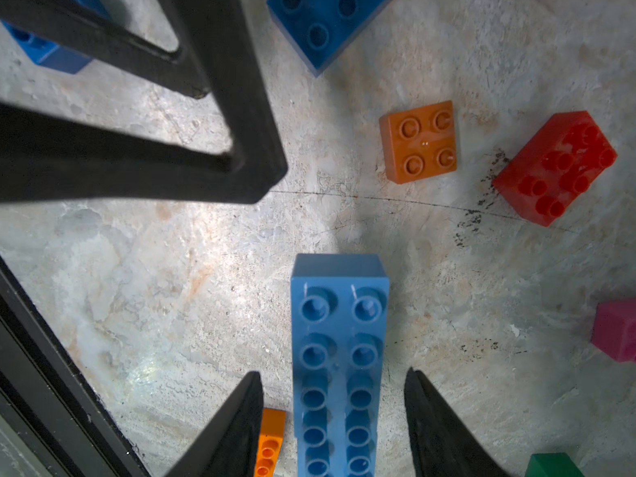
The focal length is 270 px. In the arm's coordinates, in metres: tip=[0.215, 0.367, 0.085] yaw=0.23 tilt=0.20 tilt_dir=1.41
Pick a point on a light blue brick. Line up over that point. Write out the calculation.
Light blue brick: at (338, 284)
Where the gripper would land: (325, 366)
Offset right in the picture ≈ 0.004 m
Offset up in the picture ≈ 0.031 m
Picture right, in the arm's axes = (cos(yaw), sin(yaw)) = (cos(0.23), sin(0.23)) = (0.974, 0.228)
Picture up, in the arm's axes = (-sin(yaw), cos(yaw)) = (-0.228, 0.974)
Move = offset right × picture right + offset up × picture up = 0.004 × (0.974, 0.228) + 0.031 × (-0.228, 0.974) = (-0.003, 0.031) m
Target = tip + move = (0.215, 0.367) + (-0.003, 0.031) = (0.212, 0.398) m
Length of the move = √((-0.003)² + 0.031²) = 0.031 m
Lined up to begin with (within 0.02 m)? 0.031 ≥ 0.02, so no
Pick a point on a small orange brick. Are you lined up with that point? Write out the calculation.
Small orange brick: at (417, 132)
Where the gripper would land: (325, 366)
Offset right in the picture ≈ 0.044 m
Offset up in the picture ≈ 0.081 m
Picture right, in the arm's axes = (cos(yaw), sin(yaw)) = (cos(0.23), sin(0.23)) = (0.974, 0.228)
Picture up, in the arm's axes = (-sin(yaw), cos(yaw)) = (-0.228, 0.974)
Move = offset right × picture right + offset up × picture up = 0.044 × (0.974, 0.228) + 0.081 × (-0.228, 0.974) = (0.024, 0.089) m
Target = tip + move = (0.215, 0.367) + (0.024, 0.089) = (0.239, 0.456) m
Length of the move = √(0.024² + 0.089²) = 0.092 m
Lined up (within 0.02 m)? 0.092 ≥ 0.02, so no
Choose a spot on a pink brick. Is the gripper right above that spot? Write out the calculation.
Pink brick: at (634, 328)
Where the gripper would land: (325, 366)
Offset right in the picture ≈ 0.202 m
Offset up in the picture ≈ -0.028 m, ignoring height (the point only appears above the landing spot because of the viewpoint)
Picture right, in the arm's axes = (cos(yaw), sin(yaw)) = (cos(0.23), sin(0.23)) = (0.974, 0.228)
Picture up, in the arm's axes = (-sin(yaw), cos(yaw)) = (-0.228, 0.974)
Move = offset right × picture right + offset up × picture up = 0.202 × (0.974, 0.228) + (-0.028) × (-0.228, 0.974) = (0.203, 0.019) m
Target = tip + move = (0.215, 0.367) + (0.203, 0.019) = (0.418, 0.386) m
Length of the move = √(0.203² + 0.019²) = 0.204 m
Lined up (within 0.02 m)? 0.204 ≥ 0.02, so no
